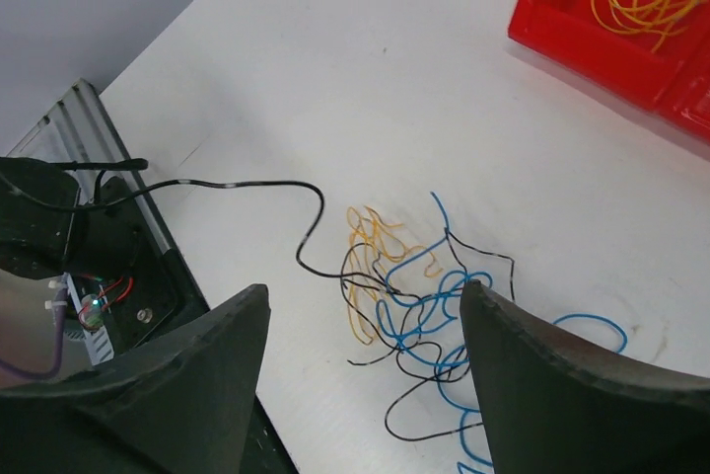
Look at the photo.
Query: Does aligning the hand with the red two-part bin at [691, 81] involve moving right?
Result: Yes
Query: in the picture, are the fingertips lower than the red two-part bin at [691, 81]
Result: Yes
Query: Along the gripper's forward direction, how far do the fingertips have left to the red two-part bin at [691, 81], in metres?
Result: 0.143 metres
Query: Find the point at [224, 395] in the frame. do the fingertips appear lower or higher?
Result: Higher
